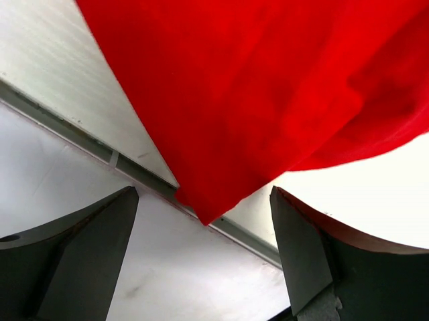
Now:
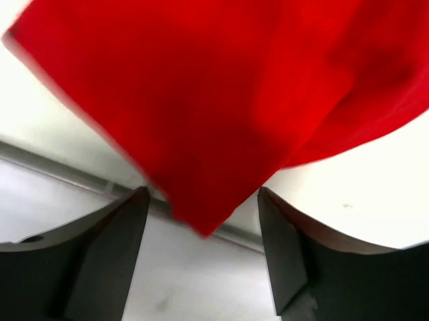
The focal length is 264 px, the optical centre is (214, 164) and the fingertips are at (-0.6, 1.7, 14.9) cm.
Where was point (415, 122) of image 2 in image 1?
[403, 149]
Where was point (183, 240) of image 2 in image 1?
[177, 226]
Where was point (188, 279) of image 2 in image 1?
[168, 268]
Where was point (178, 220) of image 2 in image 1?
[181, 204]
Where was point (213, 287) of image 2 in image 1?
[191, 277]
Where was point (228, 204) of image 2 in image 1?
[234, 196]
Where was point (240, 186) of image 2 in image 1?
[249, 181]
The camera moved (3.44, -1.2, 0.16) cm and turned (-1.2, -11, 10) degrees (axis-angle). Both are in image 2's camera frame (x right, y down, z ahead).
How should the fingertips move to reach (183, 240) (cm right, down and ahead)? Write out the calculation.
In image 1: (177, 226)
Lens distortion: small
Corrected for the turn = (177, 226) rotated by (1.2, 11, -10) degrees = (238, 221)
Disparity in x = 238 - 183 = 55 px
Pixels from centre = 238 - 214 = 24 px
Depth = (focal length * move right - pixels from centre * move ahead) / disparity = (264 * 3.44 - 24 * 0.16) / 55 = (908.16 - 3.84) / 55 = 904.32 / 55 = 16.4 cm
Right of the camera = (x - centre x) * depth / focal length = (183 - 214) * 16.4 / 264 = -1.9 cm
Down from the camera = (y - centre y) * depth / focal length = (240 - 164) * 16.4 / 264 = 4.7 cm
From the fingertips = (right, down, depth) - fingertips = (-1.9, 4.7, 16.4) - (-0.6, 1.7, 14.9) = (-1.3, 3.0, 1.5) cm
Between the fingers? no
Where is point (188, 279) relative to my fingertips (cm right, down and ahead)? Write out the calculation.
In image 1: (168, 268)
Lens distortion: small
Corrected for the turn = (168, 268) rotated by (1.2, 11, -10) degrees = (237, 263)
Disparity in x = 237 - 188 = 49 px
Pixels from centre = 237 - 214 = 23 px
Depth = (focal length * move right - pixels from centre * move ahead) / disparity = (264 * 3.44 - 23 * 0.16) / 49 = (908.16 - 3.68) / 49 = 904.48 / 49 = 18.5 cm
Right of the camera = (x - centre x) * depth / focal length = (188 - 214) * 18.5 / 264 = -1.8 cm
Down from the camera = (y - centre y) * depth / focal length = (279 - 164) * 18.5 / 264 = 8.1 cm
From the fingertips = (right, down, depth) - fingertips = (-1.8, 8.1, 18.5) - (-0.6, 1.7, 14.9) = (-1.2, 6.4, 3.6) cm
Between the fingers? no
